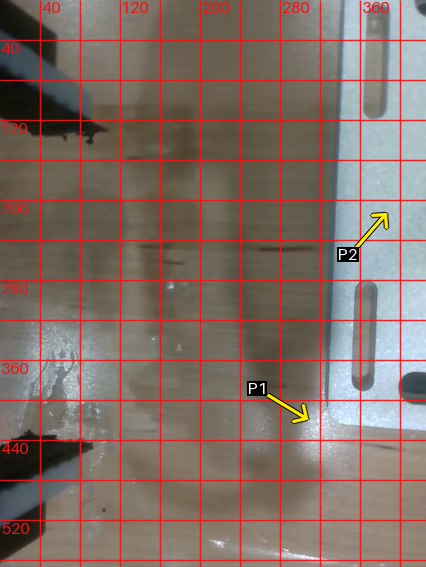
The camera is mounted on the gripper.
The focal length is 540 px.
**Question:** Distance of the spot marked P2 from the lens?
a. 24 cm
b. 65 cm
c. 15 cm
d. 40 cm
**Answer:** c.

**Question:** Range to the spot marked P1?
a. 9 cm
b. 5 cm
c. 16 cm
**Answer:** c.

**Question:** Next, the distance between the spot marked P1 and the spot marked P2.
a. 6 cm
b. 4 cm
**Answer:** a.

